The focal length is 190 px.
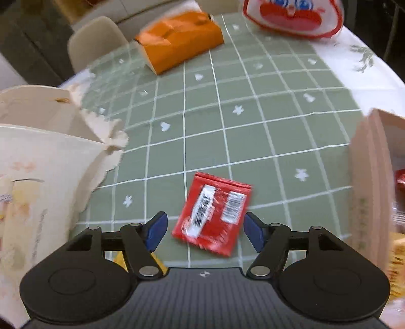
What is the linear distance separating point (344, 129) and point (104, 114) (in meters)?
0.395

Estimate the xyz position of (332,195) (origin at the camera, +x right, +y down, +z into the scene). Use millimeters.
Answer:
(130, 25, 162)

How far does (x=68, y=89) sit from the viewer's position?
45.9cm

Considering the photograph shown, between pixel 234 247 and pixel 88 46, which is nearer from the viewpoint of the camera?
pixel 234 247

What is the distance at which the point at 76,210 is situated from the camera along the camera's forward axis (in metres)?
0.225

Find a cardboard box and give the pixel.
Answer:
(372, 177)

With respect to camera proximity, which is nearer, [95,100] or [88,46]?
[95,100]

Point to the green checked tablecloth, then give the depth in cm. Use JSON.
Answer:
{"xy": [253, 141], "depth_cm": 21.1}

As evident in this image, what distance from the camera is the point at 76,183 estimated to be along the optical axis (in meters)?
0.221

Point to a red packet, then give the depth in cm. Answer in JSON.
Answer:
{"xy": [212, 215], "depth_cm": 17.9}

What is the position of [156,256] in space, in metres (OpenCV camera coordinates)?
(-0.051, 0.090, 0.181)

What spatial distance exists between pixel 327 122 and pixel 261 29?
0.936ft

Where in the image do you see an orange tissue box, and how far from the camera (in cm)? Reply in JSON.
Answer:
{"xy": [179, 42], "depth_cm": 28.0}

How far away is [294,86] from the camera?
23.1 centimetres

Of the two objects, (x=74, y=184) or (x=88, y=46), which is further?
(x=88, y=46)

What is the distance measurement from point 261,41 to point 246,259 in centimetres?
37.4

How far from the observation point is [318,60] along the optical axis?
0.247m

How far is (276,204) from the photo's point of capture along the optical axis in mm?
175

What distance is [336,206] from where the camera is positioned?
0.156 metres

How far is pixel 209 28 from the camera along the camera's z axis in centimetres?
28.6

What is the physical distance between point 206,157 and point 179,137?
0.050m

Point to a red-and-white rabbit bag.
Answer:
(293, 15)
